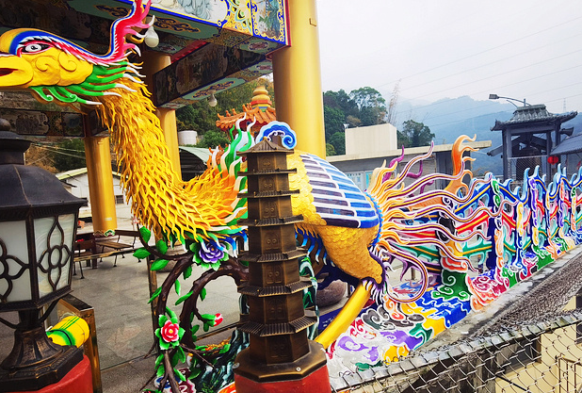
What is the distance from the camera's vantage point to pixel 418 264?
163 inches

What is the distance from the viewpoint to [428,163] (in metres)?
15.8

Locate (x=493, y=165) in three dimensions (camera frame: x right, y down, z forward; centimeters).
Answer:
(3972, -598, 7452)

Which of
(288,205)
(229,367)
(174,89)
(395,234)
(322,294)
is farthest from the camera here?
(174,89)

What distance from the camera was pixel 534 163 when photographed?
1730cm

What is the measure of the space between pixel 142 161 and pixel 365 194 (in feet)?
6.82

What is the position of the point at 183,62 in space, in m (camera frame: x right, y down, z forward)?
(-1.91, -2.36, 6.96)

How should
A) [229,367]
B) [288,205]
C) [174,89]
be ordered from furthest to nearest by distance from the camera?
[174,89] > [229,367] > [288,205]

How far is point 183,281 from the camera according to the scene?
6.49m

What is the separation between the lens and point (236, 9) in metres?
4.55

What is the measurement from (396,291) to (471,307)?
83 cm

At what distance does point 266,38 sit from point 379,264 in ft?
10.1

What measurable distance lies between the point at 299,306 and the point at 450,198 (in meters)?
3.80

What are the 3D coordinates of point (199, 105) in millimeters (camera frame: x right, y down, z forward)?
(-4988, -4941, 21236)

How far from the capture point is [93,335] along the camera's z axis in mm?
1502

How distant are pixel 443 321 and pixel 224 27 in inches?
154

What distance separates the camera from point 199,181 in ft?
10.0

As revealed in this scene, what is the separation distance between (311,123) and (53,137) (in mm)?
7048

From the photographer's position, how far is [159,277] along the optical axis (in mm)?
7319

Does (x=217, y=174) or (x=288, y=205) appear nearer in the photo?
(x=288, y=205)

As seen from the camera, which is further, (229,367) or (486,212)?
(486,212)

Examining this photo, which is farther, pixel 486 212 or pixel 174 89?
pixel 174 89

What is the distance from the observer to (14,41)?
6.68ft
